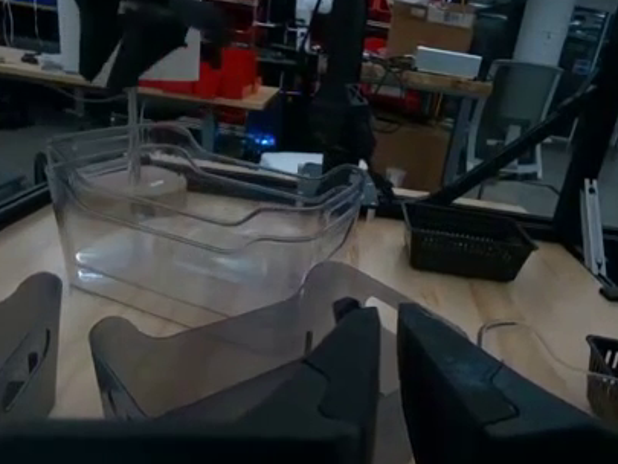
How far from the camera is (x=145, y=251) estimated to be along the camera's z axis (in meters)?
0.421

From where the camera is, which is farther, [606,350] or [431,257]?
[431,257]

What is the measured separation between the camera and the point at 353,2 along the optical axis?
64.3cm

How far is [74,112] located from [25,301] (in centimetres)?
384.0

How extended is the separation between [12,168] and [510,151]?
292.8cm

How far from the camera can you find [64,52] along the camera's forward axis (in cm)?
59.4

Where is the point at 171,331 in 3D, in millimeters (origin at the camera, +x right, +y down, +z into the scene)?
(-115, 85, 425)

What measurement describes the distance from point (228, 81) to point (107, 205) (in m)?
1.683

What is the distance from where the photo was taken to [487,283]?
0.589 meters

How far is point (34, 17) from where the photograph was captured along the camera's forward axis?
3435 mm

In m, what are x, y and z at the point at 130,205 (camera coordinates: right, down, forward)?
(-0.141, -0.021, 0.406)

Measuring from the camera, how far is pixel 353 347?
80 mm

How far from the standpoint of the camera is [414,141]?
241.5 centimetres

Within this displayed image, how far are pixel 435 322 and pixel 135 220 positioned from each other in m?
0.360

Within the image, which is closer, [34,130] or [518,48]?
[34,130]

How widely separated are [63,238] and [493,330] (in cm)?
41.7

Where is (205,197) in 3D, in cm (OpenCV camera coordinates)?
(-14.7, -4.9, 72.7)

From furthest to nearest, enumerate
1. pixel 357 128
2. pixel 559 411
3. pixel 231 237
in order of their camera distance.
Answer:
pixel 357 128
pixel 231 237
pixel 559 411

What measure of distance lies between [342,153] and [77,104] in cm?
342.2

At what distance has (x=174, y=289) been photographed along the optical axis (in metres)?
0.425

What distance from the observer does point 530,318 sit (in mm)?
516

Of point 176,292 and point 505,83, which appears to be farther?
point 505,83

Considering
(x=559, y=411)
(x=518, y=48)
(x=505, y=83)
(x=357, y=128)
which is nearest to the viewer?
(x=559, y=411)
